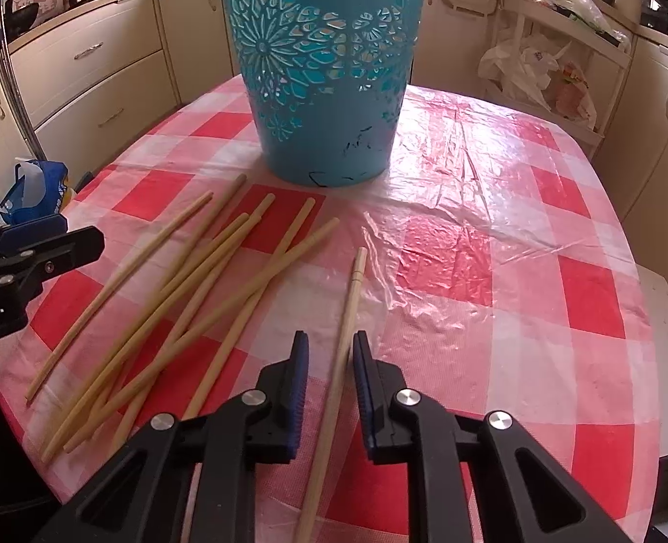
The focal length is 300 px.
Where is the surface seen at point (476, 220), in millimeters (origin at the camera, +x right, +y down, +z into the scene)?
(94, -34, 180)

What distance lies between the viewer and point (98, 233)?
0.393ft

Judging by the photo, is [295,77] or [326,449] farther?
[295,77]

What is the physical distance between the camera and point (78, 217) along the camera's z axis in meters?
0.186

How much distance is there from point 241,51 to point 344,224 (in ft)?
0.410

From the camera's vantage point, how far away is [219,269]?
156mm

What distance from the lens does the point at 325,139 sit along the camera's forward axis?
0.167 metres

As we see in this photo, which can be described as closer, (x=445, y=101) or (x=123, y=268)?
(x=123, y=268)

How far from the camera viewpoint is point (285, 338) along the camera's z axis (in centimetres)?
13.4

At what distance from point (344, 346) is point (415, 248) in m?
0.072

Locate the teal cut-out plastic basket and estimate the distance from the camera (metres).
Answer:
[325, 70], 0.128 metres

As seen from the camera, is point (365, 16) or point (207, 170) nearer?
point (365, 16)

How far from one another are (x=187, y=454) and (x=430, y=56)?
108.1 cm

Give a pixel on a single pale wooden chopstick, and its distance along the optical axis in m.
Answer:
(347, 327), 0.136 m

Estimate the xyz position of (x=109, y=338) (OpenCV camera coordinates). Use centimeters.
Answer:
(-12.4, 3.7, 12.8)

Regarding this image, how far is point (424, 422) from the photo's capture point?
6.5 centimetres

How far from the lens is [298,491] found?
0.304 ft

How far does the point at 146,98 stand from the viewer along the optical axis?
3.274ft

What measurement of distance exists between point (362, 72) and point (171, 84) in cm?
149.9
